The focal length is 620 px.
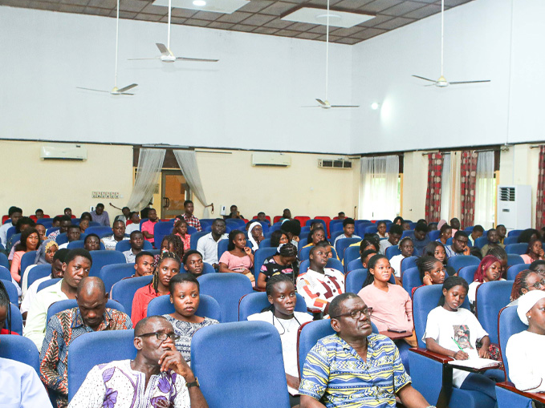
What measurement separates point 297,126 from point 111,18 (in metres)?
5.66

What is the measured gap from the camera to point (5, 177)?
589 inches

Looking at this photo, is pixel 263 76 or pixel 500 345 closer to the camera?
pixel 500 345

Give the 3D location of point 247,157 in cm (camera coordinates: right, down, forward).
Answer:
(-69, -129, 1732)

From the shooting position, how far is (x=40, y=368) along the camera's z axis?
342 centimetres

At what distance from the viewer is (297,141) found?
17792 millimetres

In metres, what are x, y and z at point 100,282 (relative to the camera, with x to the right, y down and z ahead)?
(-0.99, 0.45, 3.59)

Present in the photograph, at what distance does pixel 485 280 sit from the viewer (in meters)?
6.03

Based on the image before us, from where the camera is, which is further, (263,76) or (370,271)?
(263,76)

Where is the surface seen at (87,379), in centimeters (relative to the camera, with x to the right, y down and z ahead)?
(-83, 79, 278)

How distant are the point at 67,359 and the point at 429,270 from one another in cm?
385

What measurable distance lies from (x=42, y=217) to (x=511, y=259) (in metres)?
10.2

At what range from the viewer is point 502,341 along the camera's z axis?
387cm

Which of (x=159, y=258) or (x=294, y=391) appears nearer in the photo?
(x=294, y=391)

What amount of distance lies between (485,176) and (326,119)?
5877 mm

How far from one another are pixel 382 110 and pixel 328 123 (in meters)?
2.00

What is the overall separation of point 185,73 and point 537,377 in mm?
14297

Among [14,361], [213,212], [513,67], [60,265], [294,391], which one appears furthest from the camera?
[213,212]

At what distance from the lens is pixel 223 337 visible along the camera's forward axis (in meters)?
3.26

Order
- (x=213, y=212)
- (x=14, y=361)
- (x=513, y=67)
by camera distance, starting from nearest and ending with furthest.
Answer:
(x=14, y=361)
(x=513, y=67)
(x=213, y=212)

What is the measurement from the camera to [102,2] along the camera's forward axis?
567 inches

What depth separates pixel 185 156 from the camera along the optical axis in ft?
54.5

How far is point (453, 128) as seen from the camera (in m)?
14.2
